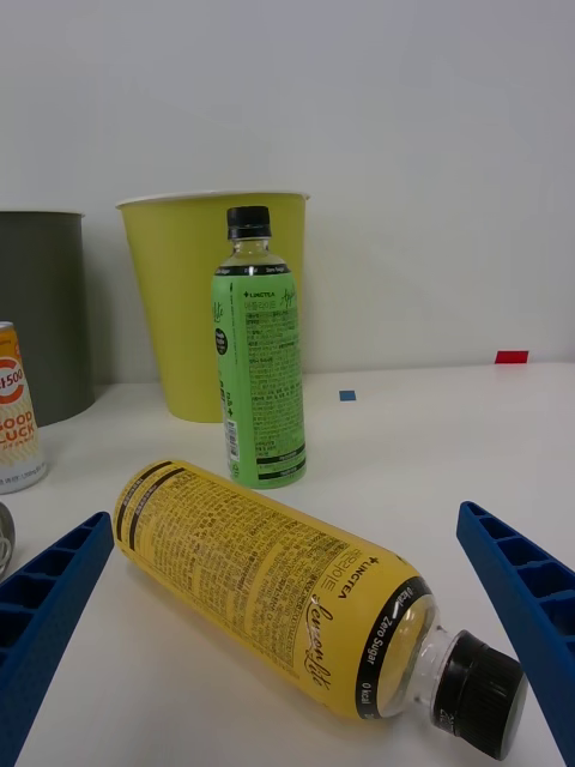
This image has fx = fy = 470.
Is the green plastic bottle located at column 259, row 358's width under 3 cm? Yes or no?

no

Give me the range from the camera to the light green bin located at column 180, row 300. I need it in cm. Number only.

46.4

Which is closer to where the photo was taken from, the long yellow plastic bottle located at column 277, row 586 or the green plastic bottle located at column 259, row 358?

long yellow plastic bottle

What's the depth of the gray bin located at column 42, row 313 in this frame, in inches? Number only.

19.7

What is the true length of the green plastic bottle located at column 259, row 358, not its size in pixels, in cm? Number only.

20.6

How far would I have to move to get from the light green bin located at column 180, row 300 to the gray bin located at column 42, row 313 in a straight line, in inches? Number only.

6.4

